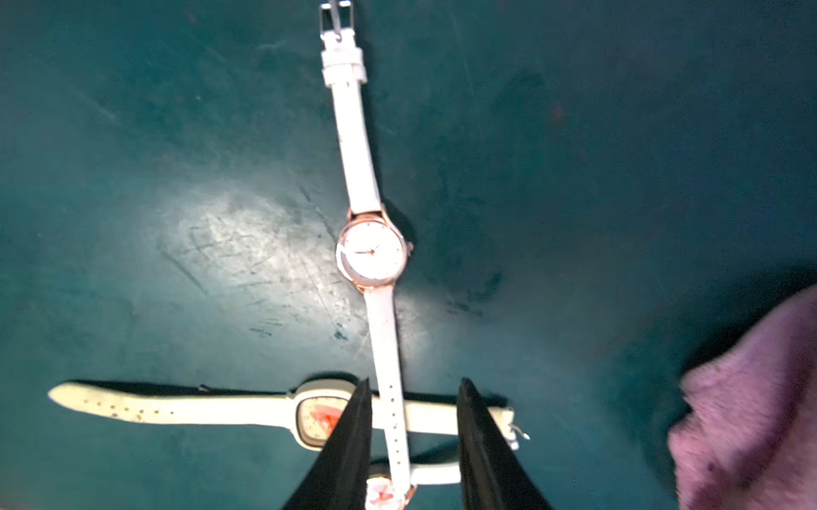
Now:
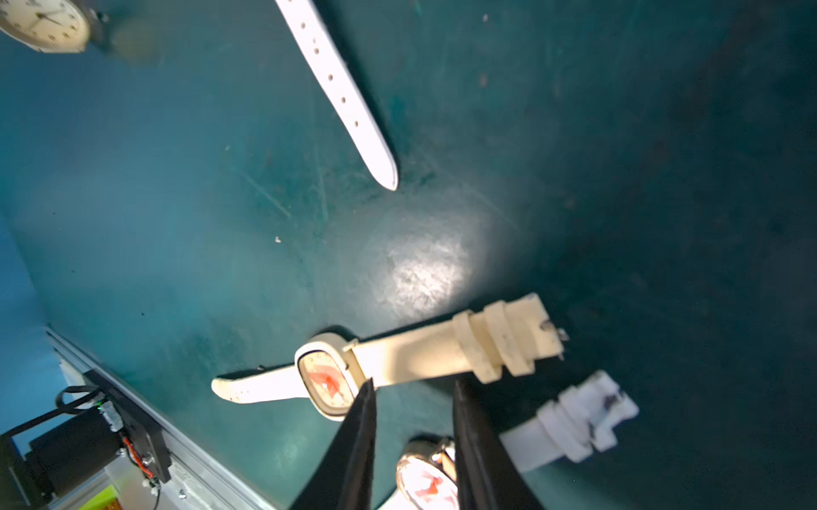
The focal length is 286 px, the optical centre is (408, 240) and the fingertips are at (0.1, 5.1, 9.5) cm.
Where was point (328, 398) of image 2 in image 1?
[319, 432]
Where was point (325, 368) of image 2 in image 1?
[327, 409]
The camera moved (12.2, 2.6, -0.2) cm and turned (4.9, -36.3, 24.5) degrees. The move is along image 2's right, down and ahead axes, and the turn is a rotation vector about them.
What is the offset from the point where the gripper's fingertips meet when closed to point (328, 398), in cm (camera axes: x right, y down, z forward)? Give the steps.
Match in image 1: (319, 432)
Lens distortion: small
Without the rotation = (319, 432) rotated by (-4.9, 36.3, -24.5) degrees = (615, 474)
Disparity in x = 615 - 328 = 287 px
Pixels from centre = 615 - 408 = 207 px
Depth = (focal length × move right - pixels from centre × move ahead) / disparity = (286 × 12.2 - 207 × (-0.2)) / 287 = (3489.2 - (-41.4)) / 287 = 3530.6 / 287 = 12.3 cm
Right of the camera ≈ -3.4 cm
Down from the camera ≈ 6.4 cm
From the fingertips = (right, down, depth) - fingertips = (-3.4, 6.4, 12.3) - (0.1, 5.1, 9.5) = (-3.5, 1.3, 2.8) cm
Between the fingers? no
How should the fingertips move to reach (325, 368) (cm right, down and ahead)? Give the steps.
Match in image 1: (327, 409)
Lens distortion: small
Without the rotation = (327, 409) rotated by (-4.9, 36.3, -24.5) degrees = (612, 445)
Disparity in x = 612 - 325 = 287 px
Pixels from centre = 612 - 408 = 204 px
Depth = (focal length × move right - pixels from centre × move ahead) / disparity = (286 × 12.2 - 204 × (-0.2)) / 287 = (3489.2 - (-40.8)) / 287 = 3530 / 287 = 12.3 cm
Right of the camera ≈ -3.6 cm
Down from the camera ≈ 5.1 cm
From the fingertips = (right, down, depth) - fingertips = (-3.6, 5.1, 12.3) - (0.1, 5.1, 9.5) = (-3.7, 0.0, 2.8) cm
Between the fingers? no
